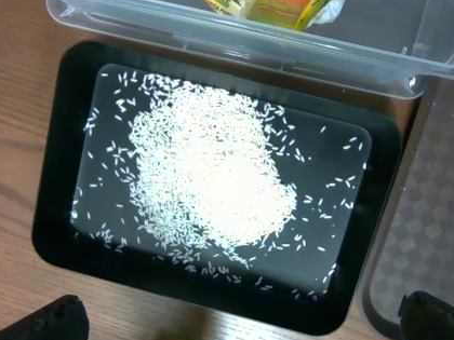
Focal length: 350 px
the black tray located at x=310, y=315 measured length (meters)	0.283
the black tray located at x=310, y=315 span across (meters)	0.198
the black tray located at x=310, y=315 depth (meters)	0.313
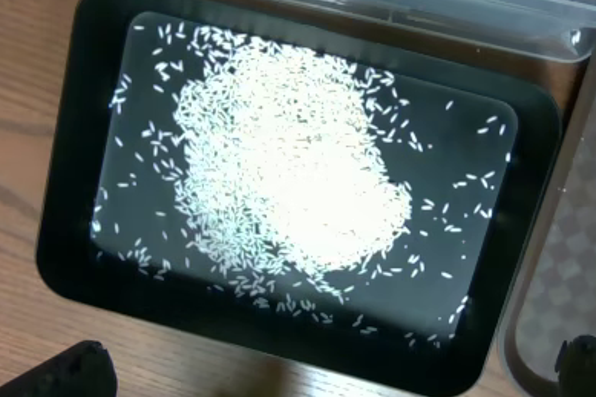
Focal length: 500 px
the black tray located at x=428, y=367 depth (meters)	0.316
